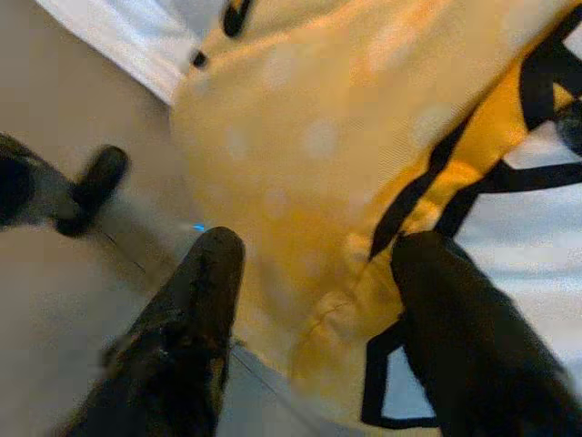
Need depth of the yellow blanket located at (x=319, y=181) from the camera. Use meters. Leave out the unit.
0.112
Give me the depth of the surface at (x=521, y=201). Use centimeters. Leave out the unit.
8.9
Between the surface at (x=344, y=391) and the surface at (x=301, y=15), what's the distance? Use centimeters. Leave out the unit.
11.5
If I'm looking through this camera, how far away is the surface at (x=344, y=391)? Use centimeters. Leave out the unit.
12.1
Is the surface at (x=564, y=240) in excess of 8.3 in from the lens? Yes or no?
no
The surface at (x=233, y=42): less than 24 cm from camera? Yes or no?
yes
